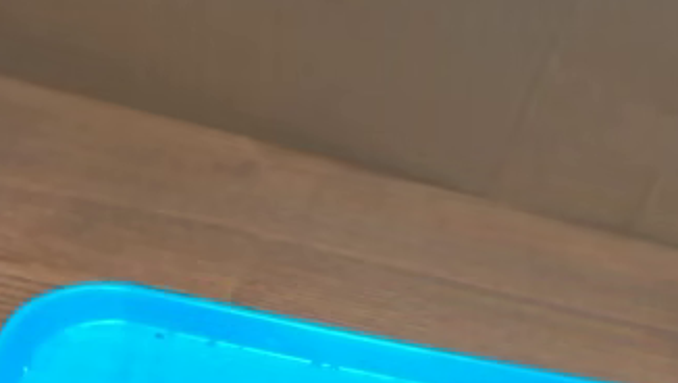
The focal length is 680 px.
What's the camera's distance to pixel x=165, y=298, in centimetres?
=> approx. 35.8 centimetres
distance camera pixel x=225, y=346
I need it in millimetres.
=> approx. 356 millimetres
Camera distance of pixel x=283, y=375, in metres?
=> approx. 0.346 metres
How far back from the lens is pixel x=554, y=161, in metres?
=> approx. 0.616 metres
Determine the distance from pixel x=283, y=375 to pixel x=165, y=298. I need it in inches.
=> approx. 3.0 inches
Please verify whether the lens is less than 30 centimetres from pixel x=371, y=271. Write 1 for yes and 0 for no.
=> 0
